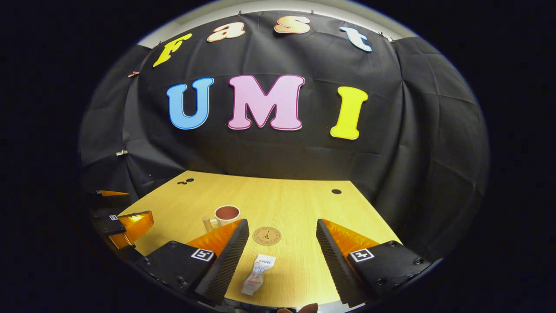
**Question:** How far is the cup at (x=226, y=214) from me, looking through this camera? No need to be exact.
**Answer:** 0.38 m

**Question:** From where this photo was taken, how far away is the round brown coaster at (x=266, y=235)? No need to be exact.
**Answer:** 0.38 m

**Question:** How far are the cup at (x=226, y=214) and the round brown coaster at (x=266, y=235) from each other? No need to be exact.
**Answer:** 0.15 m

**Question:** Less than 0.36 m between the lens and the surface at (x=262, y=104)? Return a boolean.
**Answer:** false

**Question:** The surface at (x=301, y=264) nearer to the lens than the surface at (x=254, y=241)? Return a boolean.
**Answer:** true

**Question:** Is the distance from the camera to the surface at (x=359, y=251) smaller than the distance from the camera to the surface at (x=315, y=145)? Return a boolean.
**Answer:** true

**Question:** Give me the range from the camera to the surface at (x=217, y=216). No need to be exact.
**Answer:** 0.34 m

